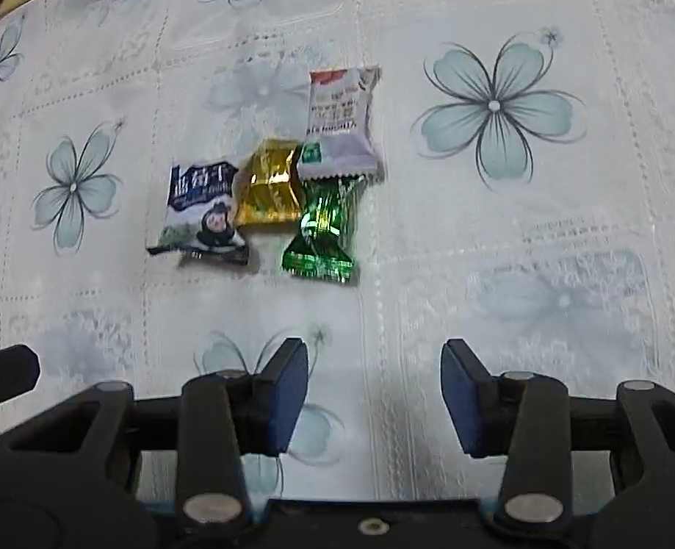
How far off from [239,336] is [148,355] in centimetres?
5.6

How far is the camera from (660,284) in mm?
207

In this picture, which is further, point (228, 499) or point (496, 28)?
point (496, 28)

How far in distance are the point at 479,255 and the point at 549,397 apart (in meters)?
0.155

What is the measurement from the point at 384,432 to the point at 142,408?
6.24 inches

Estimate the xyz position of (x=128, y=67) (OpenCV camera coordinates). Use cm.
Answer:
(-13.6, -12.9, 31.7)

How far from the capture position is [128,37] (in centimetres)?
32.3

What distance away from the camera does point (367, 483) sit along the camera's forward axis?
0.231m

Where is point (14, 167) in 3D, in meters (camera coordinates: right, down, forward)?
(-0.233, -0.070, 0.338)

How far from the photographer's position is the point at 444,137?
0.817 ft

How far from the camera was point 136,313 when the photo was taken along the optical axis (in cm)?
28.2

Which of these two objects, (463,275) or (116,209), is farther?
(116,209)

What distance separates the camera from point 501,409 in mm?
94

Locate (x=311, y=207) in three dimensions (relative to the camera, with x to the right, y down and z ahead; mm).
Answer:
(-12, -30, 247)

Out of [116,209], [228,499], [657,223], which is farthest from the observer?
[116,209]

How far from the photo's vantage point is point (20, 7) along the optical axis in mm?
371

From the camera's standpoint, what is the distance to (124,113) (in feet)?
1.023

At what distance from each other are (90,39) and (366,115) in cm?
22.4

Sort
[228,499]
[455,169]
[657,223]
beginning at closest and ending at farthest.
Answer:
[228,499]
[657,223]
[455,169]

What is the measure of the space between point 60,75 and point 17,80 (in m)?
0.058

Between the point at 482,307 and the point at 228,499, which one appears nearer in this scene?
the point at 228,499

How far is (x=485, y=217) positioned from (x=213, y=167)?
130mm

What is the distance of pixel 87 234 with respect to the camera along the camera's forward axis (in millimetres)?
303
